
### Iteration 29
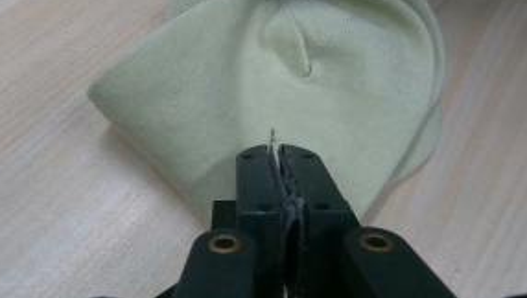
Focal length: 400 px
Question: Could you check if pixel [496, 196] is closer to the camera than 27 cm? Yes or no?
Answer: yes

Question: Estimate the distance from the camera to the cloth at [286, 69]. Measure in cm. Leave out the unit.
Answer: 11.2

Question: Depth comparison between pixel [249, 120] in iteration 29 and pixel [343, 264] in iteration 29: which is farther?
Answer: pixel [249, 120] in iteration 29


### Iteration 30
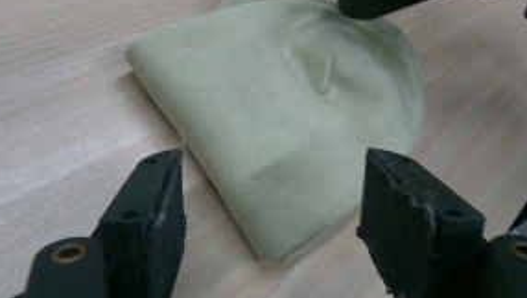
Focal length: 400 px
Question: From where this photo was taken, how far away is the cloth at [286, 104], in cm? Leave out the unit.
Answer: 12.5

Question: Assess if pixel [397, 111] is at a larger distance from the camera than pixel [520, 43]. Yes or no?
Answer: no

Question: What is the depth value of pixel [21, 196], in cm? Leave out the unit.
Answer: 10.1

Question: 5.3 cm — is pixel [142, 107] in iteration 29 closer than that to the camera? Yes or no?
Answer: no

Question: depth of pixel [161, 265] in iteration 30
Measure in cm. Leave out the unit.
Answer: 7.1

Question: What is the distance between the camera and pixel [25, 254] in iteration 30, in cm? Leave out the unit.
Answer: 9.6

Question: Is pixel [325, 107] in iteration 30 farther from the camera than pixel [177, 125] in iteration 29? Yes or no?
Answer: yes

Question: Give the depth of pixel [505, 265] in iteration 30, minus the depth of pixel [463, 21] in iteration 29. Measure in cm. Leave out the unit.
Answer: -10.9

